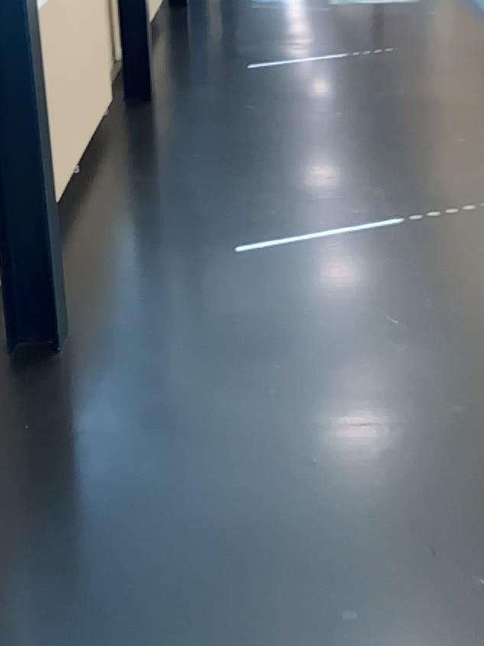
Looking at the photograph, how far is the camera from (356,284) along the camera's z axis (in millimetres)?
4058

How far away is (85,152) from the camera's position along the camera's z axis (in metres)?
4.93

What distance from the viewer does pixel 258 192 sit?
4.93 metres

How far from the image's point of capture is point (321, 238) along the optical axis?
175 inches

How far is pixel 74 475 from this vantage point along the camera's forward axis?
3.00m

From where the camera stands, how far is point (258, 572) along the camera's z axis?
2622 mm

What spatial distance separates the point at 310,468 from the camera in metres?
3.00

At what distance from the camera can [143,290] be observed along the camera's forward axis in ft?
13.3

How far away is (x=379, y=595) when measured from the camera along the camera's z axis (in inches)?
99.7
